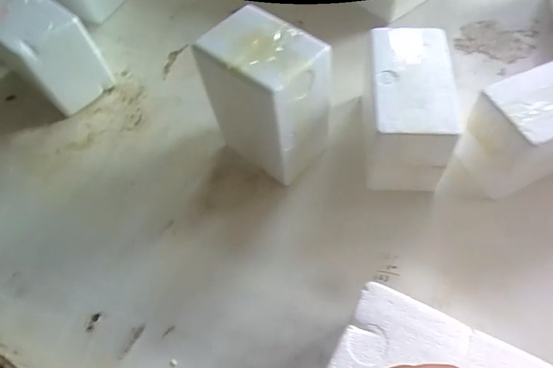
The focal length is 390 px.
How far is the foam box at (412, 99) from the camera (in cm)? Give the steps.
Edges: (412, 28), (412, 190)
Physical size ≈ 25.6 cm
Apparent size = 190 - 28 = 162 px
Depth = focal length * physical size / apparent size = 390 * 25.6 / 162 = 61.6 cm
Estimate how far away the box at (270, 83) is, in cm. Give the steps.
Edges: (270, 13), (271, 176)
Physical size ≈ 24.4 cm
Apparent size = sqrt((271 - 270)^2 + (176 - 13)^2) = 163 px
Depth = focal length * physical size / apparent size = 390 * 24.4 / 163 = 58.4 cm
